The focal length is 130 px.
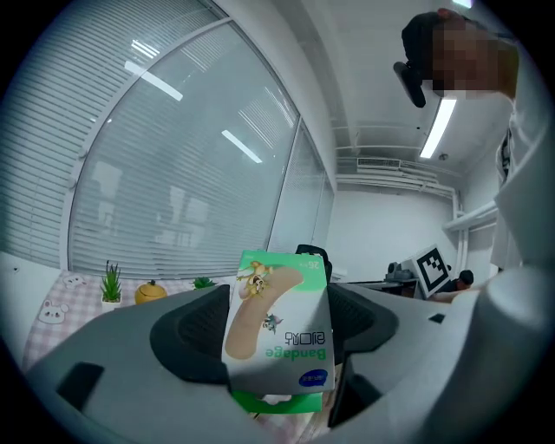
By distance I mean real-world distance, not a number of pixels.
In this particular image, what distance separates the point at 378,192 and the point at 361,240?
1.258 meters

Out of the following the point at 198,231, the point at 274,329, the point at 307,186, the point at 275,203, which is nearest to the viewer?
the point at 274,329

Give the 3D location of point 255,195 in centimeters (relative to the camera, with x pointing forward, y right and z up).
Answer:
(83.0, -14.9, 16.6)

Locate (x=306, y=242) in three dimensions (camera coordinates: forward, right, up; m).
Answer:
(1.742, 0.383, -0.290)

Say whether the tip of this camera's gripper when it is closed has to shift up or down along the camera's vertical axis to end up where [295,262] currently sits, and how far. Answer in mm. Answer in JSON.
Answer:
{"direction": "up", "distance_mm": 22}

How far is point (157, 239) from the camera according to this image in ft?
1.306

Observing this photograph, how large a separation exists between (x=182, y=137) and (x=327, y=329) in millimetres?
683

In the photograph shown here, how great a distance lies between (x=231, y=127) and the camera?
1.926 ft

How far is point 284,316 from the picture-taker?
0.229 feet

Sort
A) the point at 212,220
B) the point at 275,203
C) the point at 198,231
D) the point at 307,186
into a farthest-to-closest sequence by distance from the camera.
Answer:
the point at 307,186 > the point at 275,203 > the point at 212,220 > the point at 198,231

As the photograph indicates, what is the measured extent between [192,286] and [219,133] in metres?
0.721

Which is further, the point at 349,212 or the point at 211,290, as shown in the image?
the point at 349,212

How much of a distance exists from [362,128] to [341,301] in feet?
10.115

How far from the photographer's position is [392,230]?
226.0cm

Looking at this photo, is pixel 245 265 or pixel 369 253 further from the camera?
pixel 369 253

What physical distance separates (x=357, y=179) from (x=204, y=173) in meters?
2.975

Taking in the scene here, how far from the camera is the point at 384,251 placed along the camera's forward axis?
221.9cm

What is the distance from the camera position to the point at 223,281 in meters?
0.611

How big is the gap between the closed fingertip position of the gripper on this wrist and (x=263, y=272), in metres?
0.032

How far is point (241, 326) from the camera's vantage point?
0.064 meters

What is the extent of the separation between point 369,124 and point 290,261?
303.2cm

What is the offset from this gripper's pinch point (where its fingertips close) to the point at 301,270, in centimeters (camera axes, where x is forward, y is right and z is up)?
(-1.7, 0.9, 1.7)

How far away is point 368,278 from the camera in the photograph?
7.181 feet

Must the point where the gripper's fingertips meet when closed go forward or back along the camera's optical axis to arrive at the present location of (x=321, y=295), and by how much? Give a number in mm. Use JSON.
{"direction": "back", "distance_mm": 29}

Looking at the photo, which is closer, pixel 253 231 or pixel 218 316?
pixel 218 316

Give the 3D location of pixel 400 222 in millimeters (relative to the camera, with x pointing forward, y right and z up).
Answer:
(2225, 2632, -28)

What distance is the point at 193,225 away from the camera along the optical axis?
52.6 centimetres
